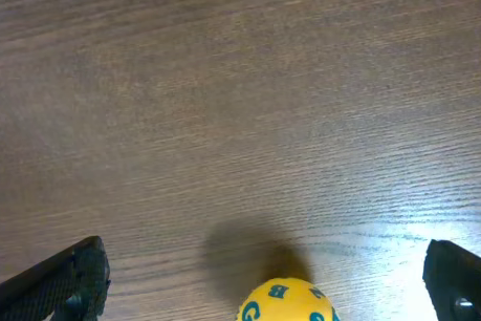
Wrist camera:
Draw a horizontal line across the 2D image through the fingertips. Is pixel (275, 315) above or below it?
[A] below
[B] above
[A] below

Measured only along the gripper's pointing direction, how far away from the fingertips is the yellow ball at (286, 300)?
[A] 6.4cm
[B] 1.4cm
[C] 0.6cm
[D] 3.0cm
[A] 6.4cm

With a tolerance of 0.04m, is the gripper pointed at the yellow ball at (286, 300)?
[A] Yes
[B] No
[B] No

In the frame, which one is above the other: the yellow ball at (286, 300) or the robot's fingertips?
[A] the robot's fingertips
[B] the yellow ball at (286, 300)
[A] the robot's fingertips

